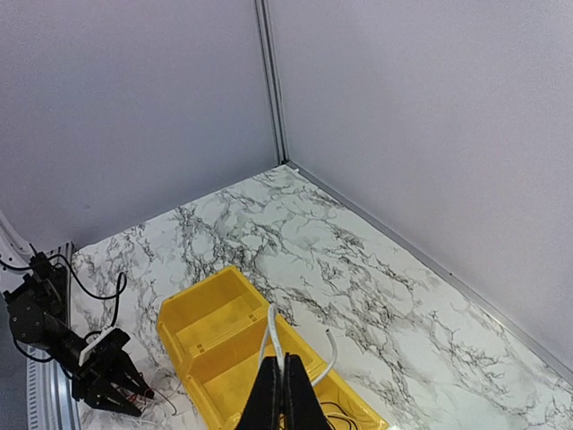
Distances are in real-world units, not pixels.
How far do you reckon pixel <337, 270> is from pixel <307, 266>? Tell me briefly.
About 2.4 in apart.
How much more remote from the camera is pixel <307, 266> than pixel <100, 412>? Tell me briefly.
Close to 9.1 in.
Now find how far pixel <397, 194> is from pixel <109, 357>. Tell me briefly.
Somewhere around 23.4 in.
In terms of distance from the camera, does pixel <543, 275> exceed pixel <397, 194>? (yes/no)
no
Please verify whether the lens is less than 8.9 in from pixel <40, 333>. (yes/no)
no
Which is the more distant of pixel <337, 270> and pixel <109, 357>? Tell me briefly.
Probably pixel <337, 270>.
